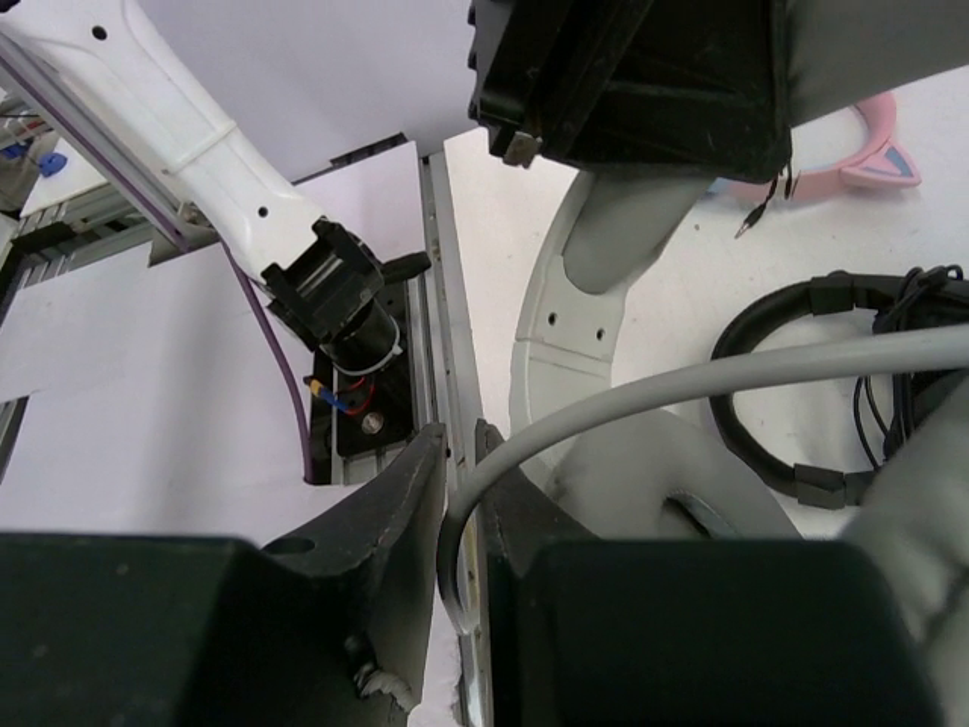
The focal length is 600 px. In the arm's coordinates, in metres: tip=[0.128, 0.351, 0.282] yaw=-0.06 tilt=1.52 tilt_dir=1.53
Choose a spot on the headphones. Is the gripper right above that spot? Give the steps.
Headphones: pixel (927, 299)
Spot straight below the gripper: (607, 650)
Error right in the image ≈ 0.208 m
Error up in the image ≈ 0.154 m
Image right, in the arm's axes = (cos(yaw), sin(yaw)) = (cos(-0.06), sin(-0.06)) = (0.998, -0.060)
Image up, in the arm's axes = (-sin(yaw), cos(yaw)) = (0.060, 0.998)
Move = error right × image right + error up × image up = 0.208 × (0.998, -0.060) + 0.154 × (0.060, 0.998) = (0.217, 0.141) m
Target = tip + move = (0.128, 0.351) + (0.217, 0.141) = (0.345, 0.492) m
Distance to move = √(0.217² + 0.141²) = 0.259 m
Lined up (within 0.02 m)? 0.259 ≥ 0.02, so no
